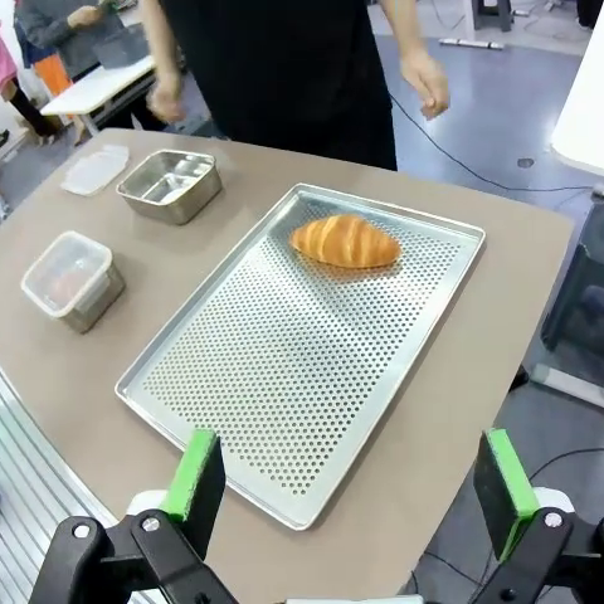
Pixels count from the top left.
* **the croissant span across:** 63 millimetres
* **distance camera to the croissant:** 536 millimetres
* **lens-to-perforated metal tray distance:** 506 millimetres
